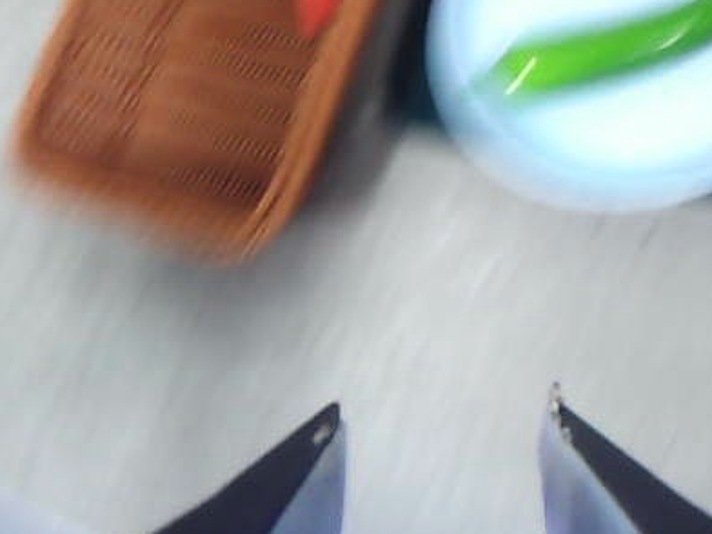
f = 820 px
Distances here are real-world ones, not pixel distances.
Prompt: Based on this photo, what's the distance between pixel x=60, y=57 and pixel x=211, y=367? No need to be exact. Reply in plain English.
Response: Roughly 195 millimetres.

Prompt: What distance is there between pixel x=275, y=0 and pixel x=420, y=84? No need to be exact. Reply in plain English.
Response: Estimated: 112 millimetres.

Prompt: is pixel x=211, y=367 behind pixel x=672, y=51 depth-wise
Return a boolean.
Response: True

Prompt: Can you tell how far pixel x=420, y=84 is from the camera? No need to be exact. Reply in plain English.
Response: 446 millimetres or so.

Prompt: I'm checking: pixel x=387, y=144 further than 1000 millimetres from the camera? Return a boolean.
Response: False

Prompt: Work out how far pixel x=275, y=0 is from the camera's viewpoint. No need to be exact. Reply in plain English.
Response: It's 495 millimetres away.

